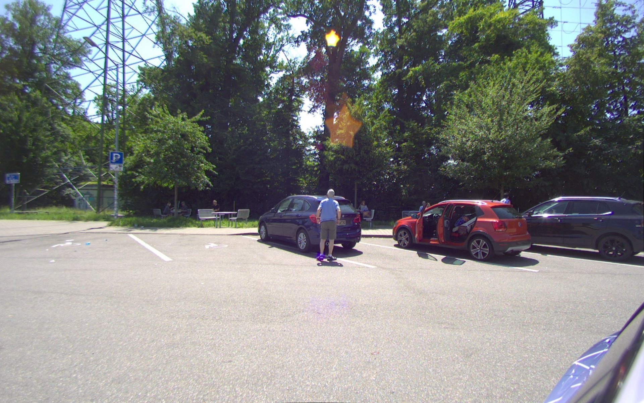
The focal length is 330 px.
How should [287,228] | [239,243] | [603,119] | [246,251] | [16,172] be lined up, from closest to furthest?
1. [246,251]
2. [287,228]
3. [239,243]
4. [603,119]
5. [16,172]

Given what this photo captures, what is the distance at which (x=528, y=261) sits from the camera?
8035 millimetres

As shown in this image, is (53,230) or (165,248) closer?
(165,248)

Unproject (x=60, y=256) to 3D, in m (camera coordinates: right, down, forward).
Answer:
(-6.46, 1.41, 8.37)

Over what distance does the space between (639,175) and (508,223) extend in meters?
18.2

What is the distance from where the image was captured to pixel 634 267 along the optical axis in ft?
24.3

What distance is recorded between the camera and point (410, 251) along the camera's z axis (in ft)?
30.9

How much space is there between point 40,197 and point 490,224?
53.2 meters

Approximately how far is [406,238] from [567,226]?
171 inches

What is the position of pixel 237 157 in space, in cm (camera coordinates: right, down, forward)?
(-631, -307, 2625)

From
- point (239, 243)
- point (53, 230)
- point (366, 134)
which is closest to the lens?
point (239, 243)

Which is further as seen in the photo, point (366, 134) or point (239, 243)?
point (366, 134)

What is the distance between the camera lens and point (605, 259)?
8.26 meters

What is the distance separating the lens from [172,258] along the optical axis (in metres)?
8.13

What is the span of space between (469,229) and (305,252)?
14.5 feet

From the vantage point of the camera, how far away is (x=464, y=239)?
29.2 ft

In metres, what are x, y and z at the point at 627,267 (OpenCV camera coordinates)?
(6.90, 1.49, 7.42)

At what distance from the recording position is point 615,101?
2279cm

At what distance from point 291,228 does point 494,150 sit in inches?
506

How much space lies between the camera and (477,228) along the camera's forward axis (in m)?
8.37

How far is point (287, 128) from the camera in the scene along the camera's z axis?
27.3m

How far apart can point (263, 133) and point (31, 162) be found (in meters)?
18.8
